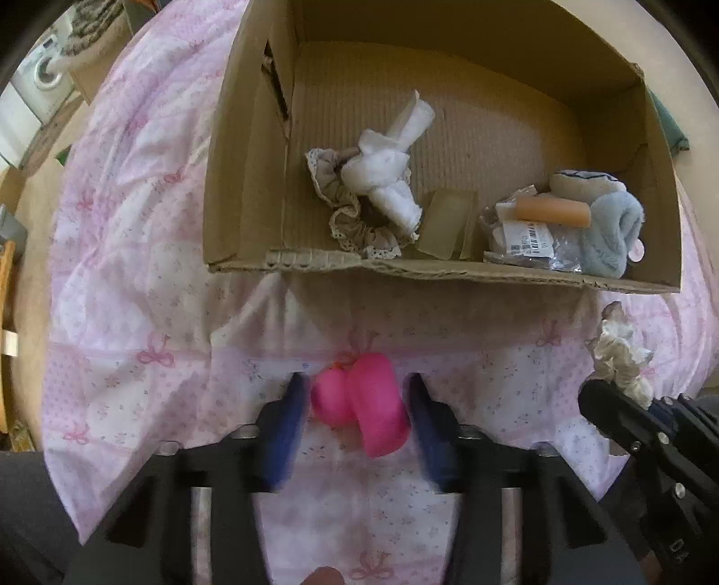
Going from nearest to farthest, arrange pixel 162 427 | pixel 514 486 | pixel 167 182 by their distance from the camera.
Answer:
1. pixel 514 486
2. pixel 162 427
3. pixel 167 182

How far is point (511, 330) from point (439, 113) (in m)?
0.15

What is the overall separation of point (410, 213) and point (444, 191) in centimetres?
4.9

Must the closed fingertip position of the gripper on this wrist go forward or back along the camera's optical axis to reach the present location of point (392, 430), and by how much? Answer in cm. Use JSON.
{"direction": "back", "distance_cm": 2.8}

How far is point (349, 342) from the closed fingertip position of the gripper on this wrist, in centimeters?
2.0

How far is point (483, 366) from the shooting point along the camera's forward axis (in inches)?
5.80

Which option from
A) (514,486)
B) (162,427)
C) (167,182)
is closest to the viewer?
(514,486)

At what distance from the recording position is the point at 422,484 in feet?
0.42

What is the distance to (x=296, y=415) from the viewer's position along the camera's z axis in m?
0.10

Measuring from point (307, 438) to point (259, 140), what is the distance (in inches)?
5.40

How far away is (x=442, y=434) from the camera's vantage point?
0.08 m

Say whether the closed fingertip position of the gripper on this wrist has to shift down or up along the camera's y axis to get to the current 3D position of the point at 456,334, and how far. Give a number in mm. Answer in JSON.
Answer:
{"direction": "up", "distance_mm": 19}

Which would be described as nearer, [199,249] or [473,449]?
[473,449]

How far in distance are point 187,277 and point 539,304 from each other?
218mm

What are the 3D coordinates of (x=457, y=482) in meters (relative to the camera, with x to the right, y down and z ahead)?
(0.030, 0.052, 0.066)

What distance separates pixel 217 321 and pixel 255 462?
0.273 ft

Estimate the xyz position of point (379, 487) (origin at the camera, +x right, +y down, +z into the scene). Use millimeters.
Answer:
(12, 97, 126)

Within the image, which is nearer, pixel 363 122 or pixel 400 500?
pixel 400 500

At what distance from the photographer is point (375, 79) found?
0.14 m

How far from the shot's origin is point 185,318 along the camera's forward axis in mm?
127

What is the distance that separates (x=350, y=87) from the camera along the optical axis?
14.4 centimetres

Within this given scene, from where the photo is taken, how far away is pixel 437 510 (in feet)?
0.39

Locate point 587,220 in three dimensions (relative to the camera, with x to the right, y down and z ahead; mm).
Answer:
(136, -51, 115)

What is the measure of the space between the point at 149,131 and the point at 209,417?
0.738 feet

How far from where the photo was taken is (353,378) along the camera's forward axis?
11.7cm

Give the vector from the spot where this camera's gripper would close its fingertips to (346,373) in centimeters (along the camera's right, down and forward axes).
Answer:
(-0.5, -0.4, -0.5)

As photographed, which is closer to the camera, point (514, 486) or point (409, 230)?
point (514, 486)
